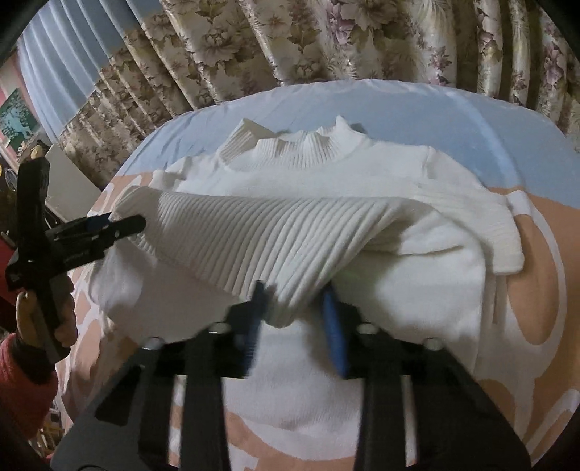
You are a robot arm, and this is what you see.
How far does the surface at [245, 182] lie from the point of view of this shot, in centimeters? Digits only.
23.0
How far does the surface at [335, 255] lie from the point of view of this shot, in centimeters? Digits only.
11.6
How far does the surface at [373, 246] lie from the point of view of this shot, in centimeters? Digits only.
13.3
